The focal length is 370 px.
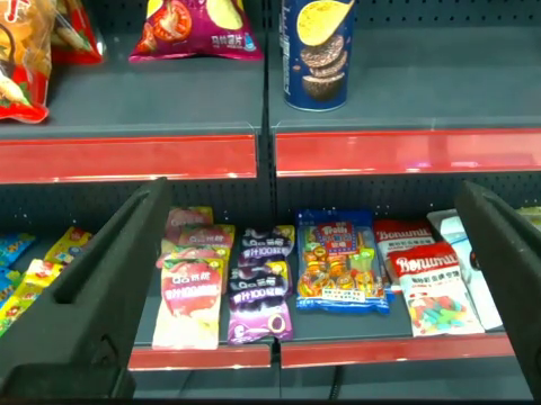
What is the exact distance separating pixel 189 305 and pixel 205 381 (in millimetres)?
396

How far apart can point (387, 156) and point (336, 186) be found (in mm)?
422

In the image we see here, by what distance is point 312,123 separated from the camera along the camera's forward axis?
33.2cm

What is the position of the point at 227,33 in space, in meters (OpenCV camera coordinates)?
(-0.052, -0.207, 0.453)

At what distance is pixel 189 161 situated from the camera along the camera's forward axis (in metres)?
0.344

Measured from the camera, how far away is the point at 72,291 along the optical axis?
0.271 feet

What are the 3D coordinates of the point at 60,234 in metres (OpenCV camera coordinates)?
(-0.449, 0.070, 0.803)

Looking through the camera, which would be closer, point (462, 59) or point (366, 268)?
point (462, 59)

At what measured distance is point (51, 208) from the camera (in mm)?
779

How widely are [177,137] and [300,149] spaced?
0.113m

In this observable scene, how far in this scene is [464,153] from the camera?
33.1cm

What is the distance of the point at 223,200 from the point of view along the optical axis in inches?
30.46

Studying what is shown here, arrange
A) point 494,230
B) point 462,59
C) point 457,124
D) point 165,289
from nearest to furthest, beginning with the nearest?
point 494,230 < point 457,124 < point 462,59 < point 165,289

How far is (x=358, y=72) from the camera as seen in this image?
42.4 centimetres

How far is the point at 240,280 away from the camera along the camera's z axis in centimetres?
68.9

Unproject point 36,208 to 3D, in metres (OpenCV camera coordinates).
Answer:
(-0.482, 0.013, 0.779)

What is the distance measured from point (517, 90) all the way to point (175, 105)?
35.8 cm

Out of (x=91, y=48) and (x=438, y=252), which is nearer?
(x=91, y=48)

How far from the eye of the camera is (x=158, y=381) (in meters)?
0.922

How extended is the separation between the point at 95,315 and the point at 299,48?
311mm

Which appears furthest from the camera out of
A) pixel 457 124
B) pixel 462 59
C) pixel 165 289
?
pixel 165 289

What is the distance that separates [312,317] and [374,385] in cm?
45.0

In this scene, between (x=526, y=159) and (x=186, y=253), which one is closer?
(x=526, y=159)
